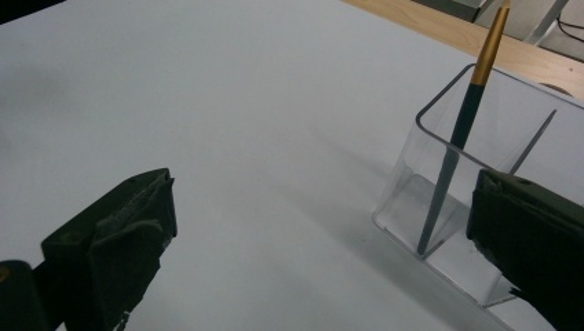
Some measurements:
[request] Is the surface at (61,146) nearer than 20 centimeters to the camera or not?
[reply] nope
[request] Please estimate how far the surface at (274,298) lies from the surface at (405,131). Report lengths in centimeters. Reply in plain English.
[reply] The straight-line distance between the surface at (274,298) and the surface at (405,131) is 17.4 centimeters.
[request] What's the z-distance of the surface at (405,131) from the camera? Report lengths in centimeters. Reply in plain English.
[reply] Looking through the camera, the surface at (405,131) is about 26.1 centimeters away.
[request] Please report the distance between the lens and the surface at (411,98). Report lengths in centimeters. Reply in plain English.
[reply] Relative to the camera, the surface at (411,98) sits at a depth of 28.5 centimeters.
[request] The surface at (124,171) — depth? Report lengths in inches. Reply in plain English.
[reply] The distance from the camera to the surface at (124,171) is 9.6 inches.
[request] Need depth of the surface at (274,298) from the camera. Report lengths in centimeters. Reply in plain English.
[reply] Measured from the camera, the surface at (274,298) is 18.7 centimeters away.
